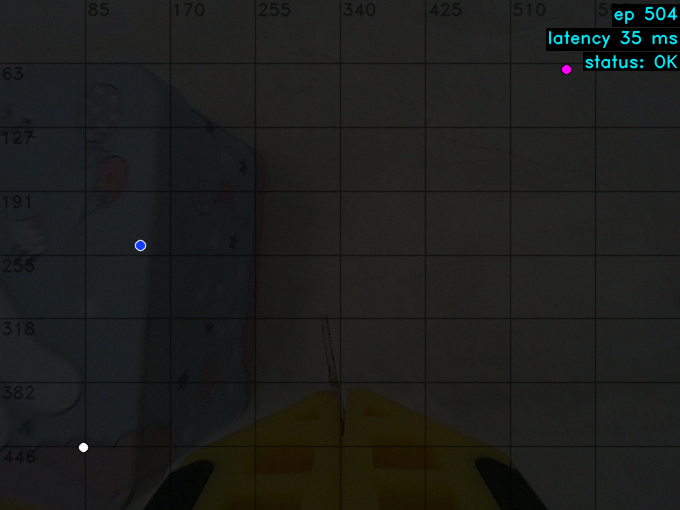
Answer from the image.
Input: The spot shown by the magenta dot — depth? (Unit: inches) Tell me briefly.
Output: 6.2 inches from the camera.
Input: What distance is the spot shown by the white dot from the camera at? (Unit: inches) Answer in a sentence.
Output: It's about 4.5 inches away.
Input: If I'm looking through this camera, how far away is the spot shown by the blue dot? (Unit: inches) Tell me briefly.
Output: Close to 4.4 inches.
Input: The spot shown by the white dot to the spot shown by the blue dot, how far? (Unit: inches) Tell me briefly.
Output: 2.3 inches or so.
